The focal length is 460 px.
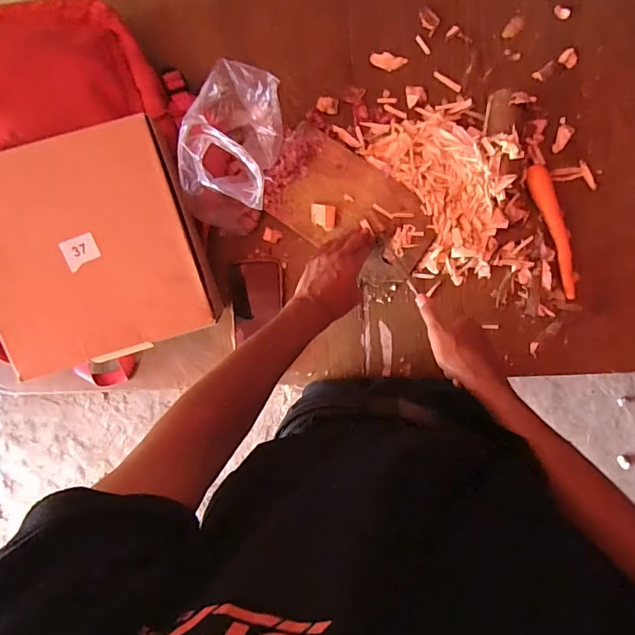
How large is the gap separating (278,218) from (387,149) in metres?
0.18

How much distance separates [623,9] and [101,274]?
757 millimetres

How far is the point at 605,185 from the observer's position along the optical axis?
2.046ft

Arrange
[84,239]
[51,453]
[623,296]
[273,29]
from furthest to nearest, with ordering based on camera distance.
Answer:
[51,453] > [273,29] > [623,296] > [84,239]

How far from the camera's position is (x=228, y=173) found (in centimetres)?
66.7

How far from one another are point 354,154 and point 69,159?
361 millimetres

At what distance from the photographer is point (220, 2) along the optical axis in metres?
0.70

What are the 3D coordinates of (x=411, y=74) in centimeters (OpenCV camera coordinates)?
(13.2, -34.0, 66.2)

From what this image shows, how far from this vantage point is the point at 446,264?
25.69 inches

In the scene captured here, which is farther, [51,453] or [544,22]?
[51,453]

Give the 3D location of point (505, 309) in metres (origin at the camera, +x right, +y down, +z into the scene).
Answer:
(0.268, -0.010, 0.649)

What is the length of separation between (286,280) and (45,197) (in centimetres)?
31.9

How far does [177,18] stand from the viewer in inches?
28.32

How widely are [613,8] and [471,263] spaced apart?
14.77 inches

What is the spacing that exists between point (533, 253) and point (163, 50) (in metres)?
0.64

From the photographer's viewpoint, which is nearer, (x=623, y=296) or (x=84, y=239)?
(x=84, y=239)

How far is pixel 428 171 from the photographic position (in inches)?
24.86

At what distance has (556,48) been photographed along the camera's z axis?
0.64 meters

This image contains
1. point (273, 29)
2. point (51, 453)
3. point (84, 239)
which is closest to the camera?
point (84, 239)

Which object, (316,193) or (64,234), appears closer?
(64,234)

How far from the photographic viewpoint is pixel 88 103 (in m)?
0.62

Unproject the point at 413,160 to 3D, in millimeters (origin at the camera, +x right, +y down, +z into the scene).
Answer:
(131, -214, 638)

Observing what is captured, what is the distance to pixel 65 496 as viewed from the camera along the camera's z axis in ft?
0.78
